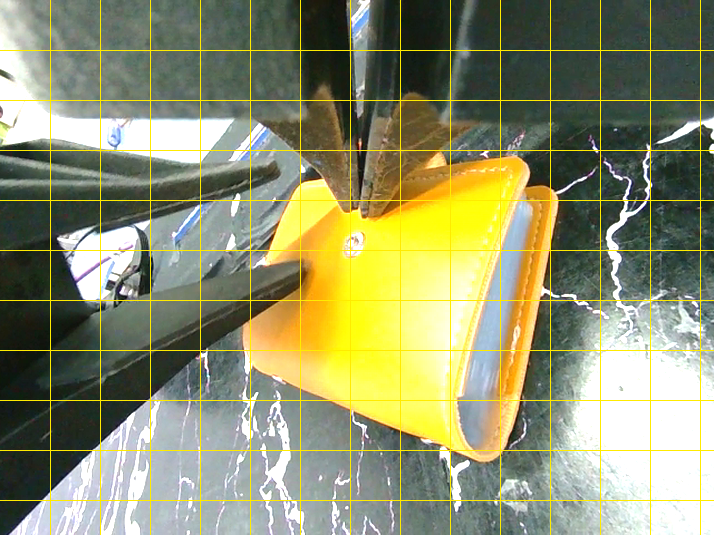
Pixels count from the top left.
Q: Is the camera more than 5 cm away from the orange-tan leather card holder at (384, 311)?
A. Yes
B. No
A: A.
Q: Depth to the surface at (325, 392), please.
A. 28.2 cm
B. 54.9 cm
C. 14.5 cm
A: C.
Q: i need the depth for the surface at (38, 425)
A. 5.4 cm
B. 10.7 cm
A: B.
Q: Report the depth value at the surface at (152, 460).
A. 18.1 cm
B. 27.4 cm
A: B.
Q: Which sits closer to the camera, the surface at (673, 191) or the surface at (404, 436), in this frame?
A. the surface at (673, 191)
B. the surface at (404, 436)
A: A.
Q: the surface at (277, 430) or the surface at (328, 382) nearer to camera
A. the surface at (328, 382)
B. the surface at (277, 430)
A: A.
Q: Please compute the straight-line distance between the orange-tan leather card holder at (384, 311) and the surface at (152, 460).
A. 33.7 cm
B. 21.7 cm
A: B.
